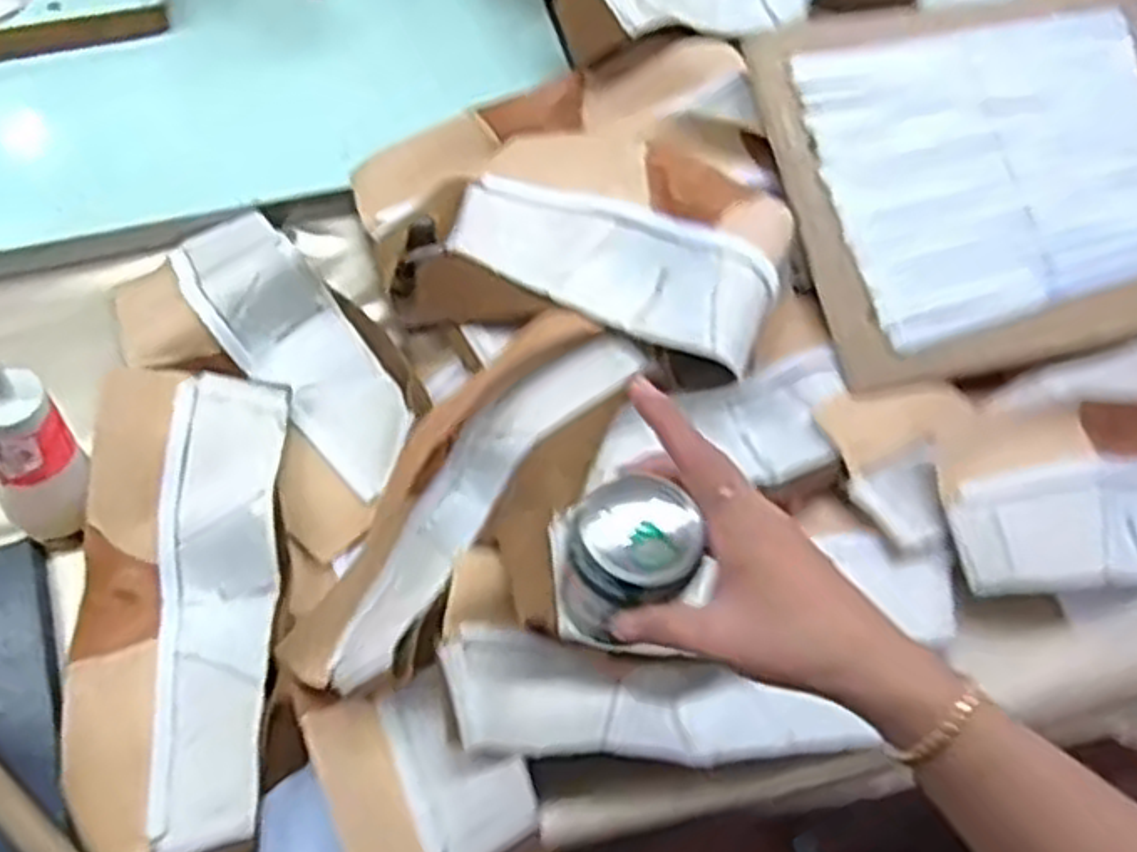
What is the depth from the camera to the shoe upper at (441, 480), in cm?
71.7
